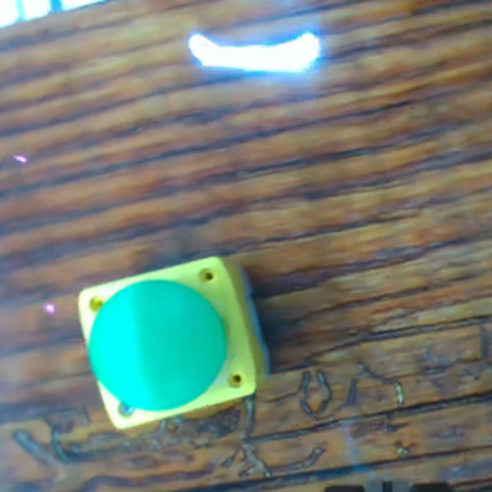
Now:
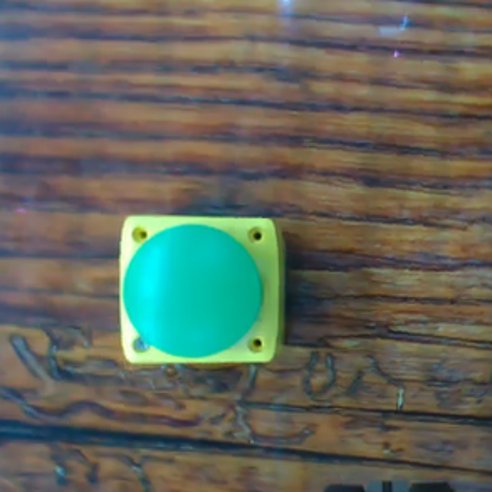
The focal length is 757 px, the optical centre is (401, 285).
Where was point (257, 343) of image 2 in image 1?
[237, 378]
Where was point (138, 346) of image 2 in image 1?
[124, 412]
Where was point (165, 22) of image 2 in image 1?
[74, 101]
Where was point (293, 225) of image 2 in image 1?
[249, 257]
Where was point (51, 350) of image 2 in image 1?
[53, 436]
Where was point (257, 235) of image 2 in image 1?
[208, 276]
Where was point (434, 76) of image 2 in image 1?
[345, 78]
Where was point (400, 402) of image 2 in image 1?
[400, 399]
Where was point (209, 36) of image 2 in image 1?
[122, 101]
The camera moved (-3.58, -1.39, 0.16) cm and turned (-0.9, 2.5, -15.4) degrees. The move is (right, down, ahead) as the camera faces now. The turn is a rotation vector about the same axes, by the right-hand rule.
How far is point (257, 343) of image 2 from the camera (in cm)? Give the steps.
In image 1: (237, 378)
Lens distortion: small
With the camera's turn undone = (237, 378) rotated by (0.9, -2.5, 15.4) degrees = (185, 315)
Shift in x = 185 − 257 = -72 px
Pixels from centre = 185 − 401 = -216 px
Depth = (focal length × move right − pixels from centre × move ahead) ÷ shift = (757 × (-3.58) − (-216) × 0.16) ÷ (-72) = (-2710.06 − (-34.56)) ÷ (-72) = -2675.5 ÷ (-72) = 37.2 cm
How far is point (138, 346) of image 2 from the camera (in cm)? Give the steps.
In image 1: (124, 412)
Lens distortion: small
With the camera's turn undone = (124, 412) rotated by (0.9, -2.5, 15.4) degrees = (64, 318)
Shift in x = 64 − 138 = -74 px
Pixels from centre = 64 − 401 = -337 px
Depth = (focal length × move right − pixels from centre × move ahead) ÷ shift = (757 × (-3.58) − (-337) × 0.16) ÷ (-74) = (-2710.06 − (-53.92)) ÷ (-74) = -2656.14 ÷ (-74) = 35.9 cm
